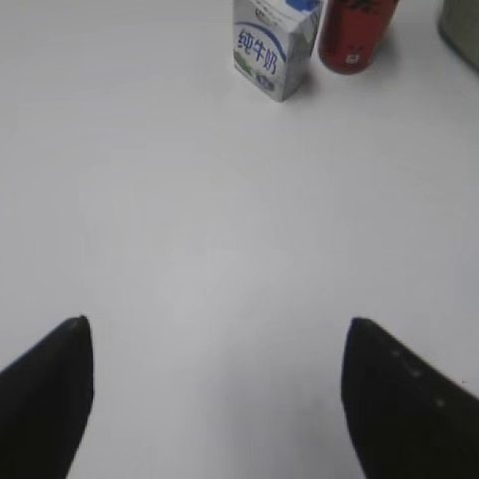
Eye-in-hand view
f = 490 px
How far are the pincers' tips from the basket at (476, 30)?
approx. 0.428m

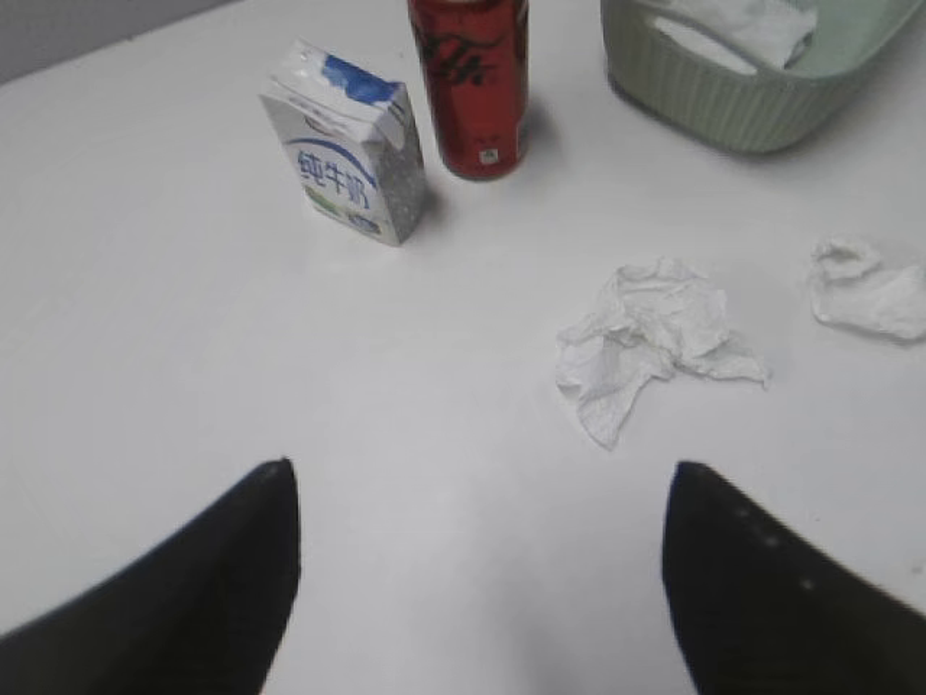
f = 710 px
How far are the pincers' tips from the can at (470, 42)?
approx. 0.261m

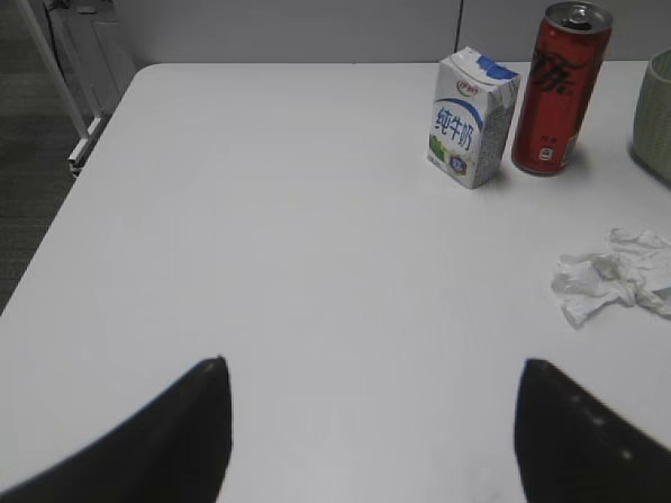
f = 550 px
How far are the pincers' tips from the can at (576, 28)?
approx. 0.412m

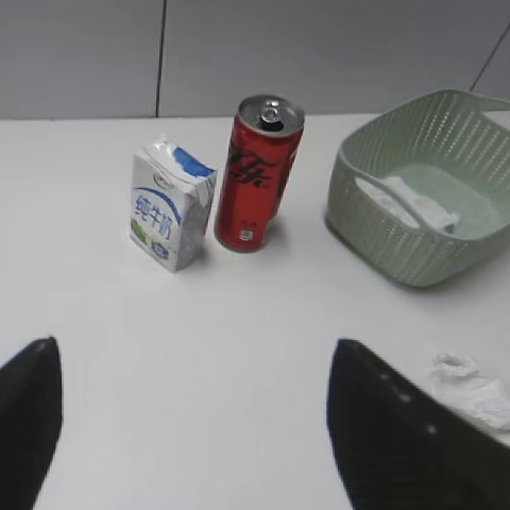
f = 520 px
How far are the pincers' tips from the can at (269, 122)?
approx. 0.319m

